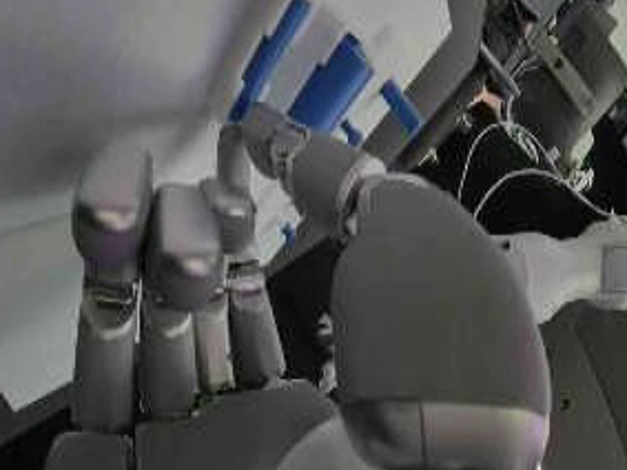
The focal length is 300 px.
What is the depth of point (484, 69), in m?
1.160
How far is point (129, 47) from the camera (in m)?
0.079
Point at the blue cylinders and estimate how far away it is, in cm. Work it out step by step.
Pixel: (331, 83)
Edges: (312, 71), (355, 99)
Size in pixels = √((355 − 312)² + (99 − 71)²) = 51 px
Actual size ≈ 2.3 cm
Depth = focal length × actual size ÷ size in pixels = 300 × 2.3 ÷ 51 = 13.5 cm
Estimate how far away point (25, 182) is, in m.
0.079
